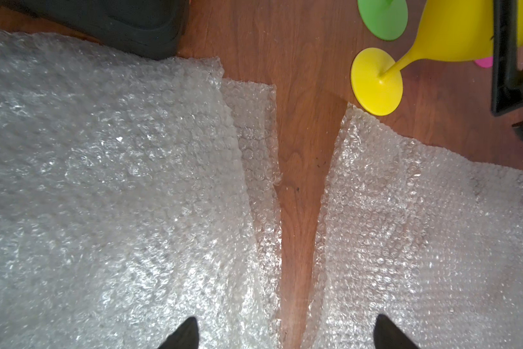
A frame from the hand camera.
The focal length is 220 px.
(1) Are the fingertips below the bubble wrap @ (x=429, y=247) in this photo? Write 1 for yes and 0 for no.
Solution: 1
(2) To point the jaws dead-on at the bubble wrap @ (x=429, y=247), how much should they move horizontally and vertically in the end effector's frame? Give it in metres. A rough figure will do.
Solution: right by 0.18 metres; down by 0.09 metres
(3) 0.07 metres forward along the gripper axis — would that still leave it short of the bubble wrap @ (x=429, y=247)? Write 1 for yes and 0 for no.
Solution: 1
